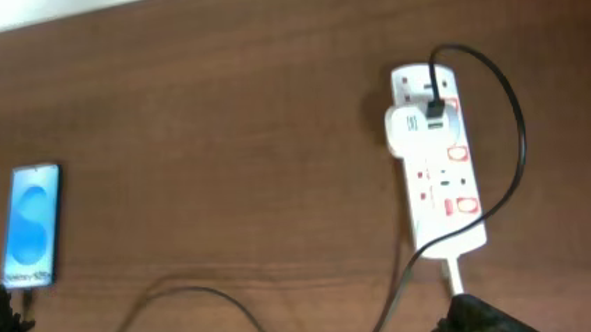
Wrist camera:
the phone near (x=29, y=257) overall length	155 mm
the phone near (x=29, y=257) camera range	569 mm
